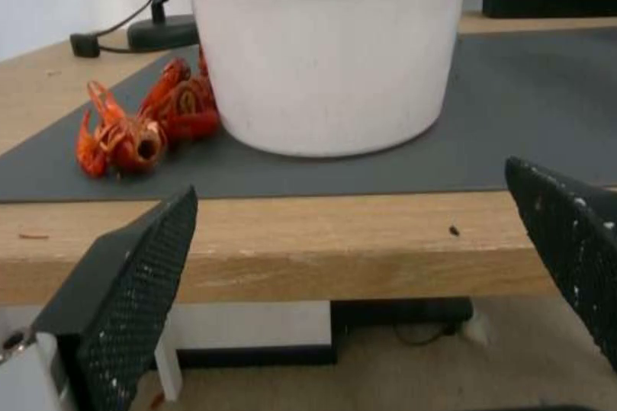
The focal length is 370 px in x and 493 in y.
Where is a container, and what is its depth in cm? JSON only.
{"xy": [329, 51], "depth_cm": 21.2}
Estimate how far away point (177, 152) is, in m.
0.267
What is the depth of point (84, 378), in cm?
6.6
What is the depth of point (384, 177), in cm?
22.5
